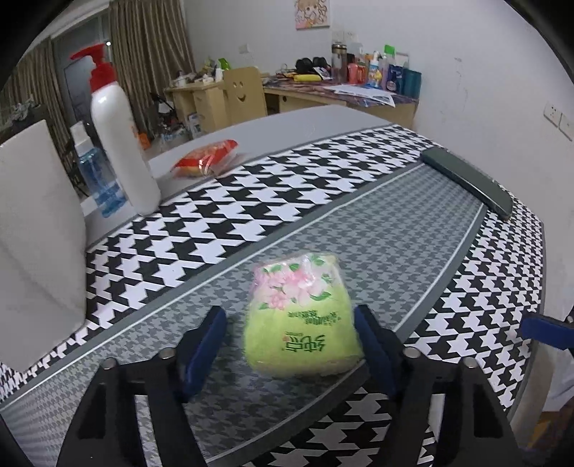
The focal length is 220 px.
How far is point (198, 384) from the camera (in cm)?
6.8
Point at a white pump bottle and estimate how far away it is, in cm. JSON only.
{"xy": [118, 144], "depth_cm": 13.7}
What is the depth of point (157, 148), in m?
2.30
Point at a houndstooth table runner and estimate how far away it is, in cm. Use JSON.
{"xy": [251, 216], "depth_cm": 19.0}
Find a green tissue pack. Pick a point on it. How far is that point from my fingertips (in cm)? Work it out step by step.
Where the fingertips would meet: pixel (288, 307), depth ≈ 13.1 cm
Green tissue pack: pixel (301, 323), depth ≈ 10.8 cm
Forward = object depth - fingertip depth = 10.8 - 13.1 = -2.3 cm
Right of the fingertips ≈ 0.7 cm
Down from the fingertips ≈ 0.3 cm
Distance = sqrt(forward^2 + right^2 + down^2) = sqrt((-2.3)^2 + 0.7^2 + 0.3^2) = 2.4 cm
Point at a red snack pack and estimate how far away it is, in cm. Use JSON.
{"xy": [205, 158], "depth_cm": 22.8}
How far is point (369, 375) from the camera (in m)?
0.10
